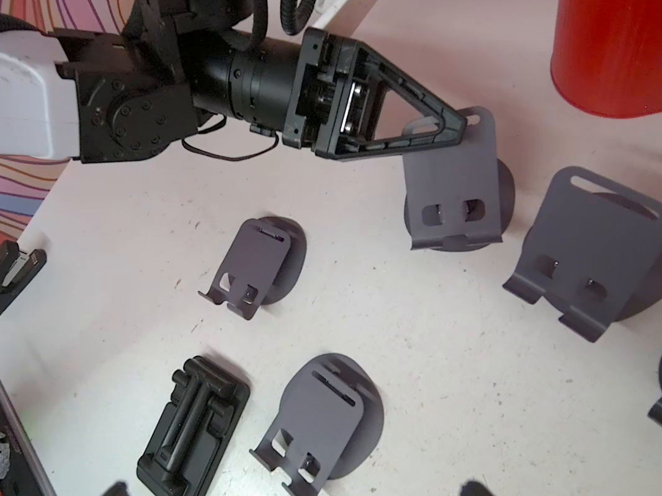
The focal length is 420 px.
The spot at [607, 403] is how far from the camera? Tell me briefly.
Depth: 26.8 centimetres.
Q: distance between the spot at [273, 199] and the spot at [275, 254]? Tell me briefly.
Somewhere around 7.4 centimetres.
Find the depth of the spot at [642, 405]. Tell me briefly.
About 26.2 centimetres from the camera.
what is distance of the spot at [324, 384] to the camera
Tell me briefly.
31.8 centimetres, roughly.
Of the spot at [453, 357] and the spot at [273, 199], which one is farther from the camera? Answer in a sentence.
The spot at [273, 199] is the farther one.
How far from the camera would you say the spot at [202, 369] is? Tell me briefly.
Close to 35.6 centimetres.
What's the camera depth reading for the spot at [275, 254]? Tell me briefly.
37.8 centimetres from the camera.
